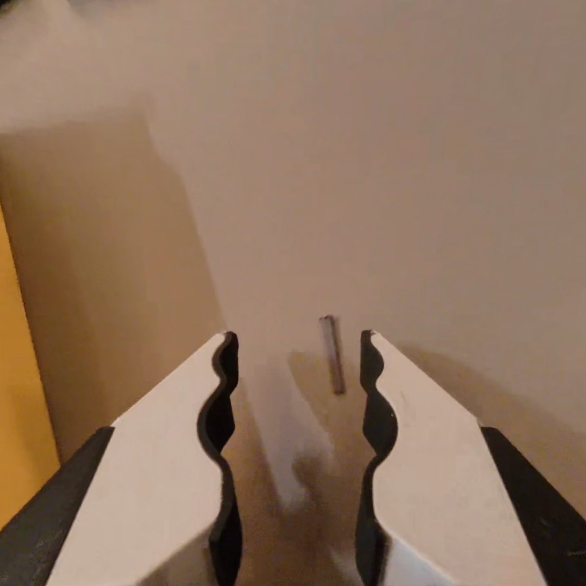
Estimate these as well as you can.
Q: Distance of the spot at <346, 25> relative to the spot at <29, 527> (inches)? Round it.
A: 9 in
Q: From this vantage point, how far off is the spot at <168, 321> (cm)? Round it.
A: 19 cm
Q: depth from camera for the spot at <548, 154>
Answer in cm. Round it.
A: 19 cm
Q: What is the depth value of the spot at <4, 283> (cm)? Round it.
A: 18 cm
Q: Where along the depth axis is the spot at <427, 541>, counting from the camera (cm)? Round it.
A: 6 cm
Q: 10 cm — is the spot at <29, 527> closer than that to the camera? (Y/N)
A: Y
